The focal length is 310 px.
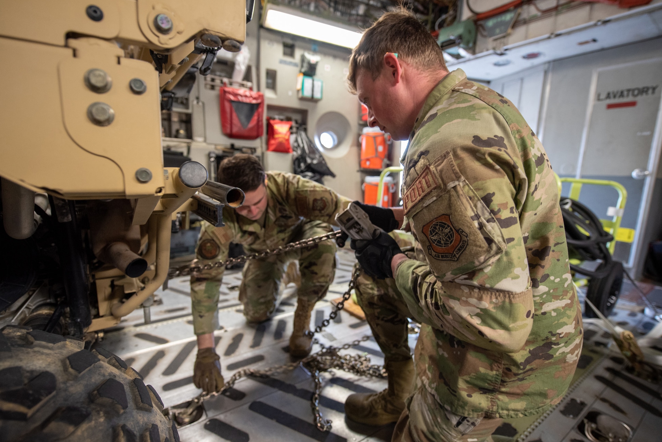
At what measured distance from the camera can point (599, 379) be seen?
71.8 inches

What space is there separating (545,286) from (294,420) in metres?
1.19

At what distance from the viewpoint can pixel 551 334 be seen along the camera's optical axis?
0.94 metres

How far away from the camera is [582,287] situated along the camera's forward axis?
10.3 ft

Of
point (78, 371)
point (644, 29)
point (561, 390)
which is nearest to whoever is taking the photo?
point (78, 371)

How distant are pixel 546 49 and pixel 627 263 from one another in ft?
9.51

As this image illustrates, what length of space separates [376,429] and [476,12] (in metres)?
4.84

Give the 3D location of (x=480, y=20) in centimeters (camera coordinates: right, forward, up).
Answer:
(194, 410, 261)

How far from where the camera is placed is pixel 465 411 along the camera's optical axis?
911mm

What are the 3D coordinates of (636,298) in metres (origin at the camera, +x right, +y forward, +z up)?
(3.12, 3.26, -0.79)

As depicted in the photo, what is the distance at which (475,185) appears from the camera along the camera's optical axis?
0.74 meters

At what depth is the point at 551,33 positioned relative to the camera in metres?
3.57

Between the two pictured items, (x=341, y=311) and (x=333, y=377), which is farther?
(x=341, y=311)

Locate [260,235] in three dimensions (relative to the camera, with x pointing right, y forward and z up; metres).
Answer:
(-0.48, 2.12, -0.10)

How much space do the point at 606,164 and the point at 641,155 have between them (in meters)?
0.35

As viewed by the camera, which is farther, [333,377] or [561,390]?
[333,377]

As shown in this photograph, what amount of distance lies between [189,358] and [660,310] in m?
3.98

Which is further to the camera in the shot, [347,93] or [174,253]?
[347,93]

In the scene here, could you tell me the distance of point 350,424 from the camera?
1439mm

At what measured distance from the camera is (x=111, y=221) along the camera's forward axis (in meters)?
1.04

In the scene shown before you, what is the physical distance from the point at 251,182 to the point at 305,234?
727 mm

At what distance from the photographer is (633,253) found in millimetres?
3915

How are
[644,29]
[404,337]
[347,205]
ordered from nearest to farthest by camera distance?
[404,337] < [347,205] < [644,29]
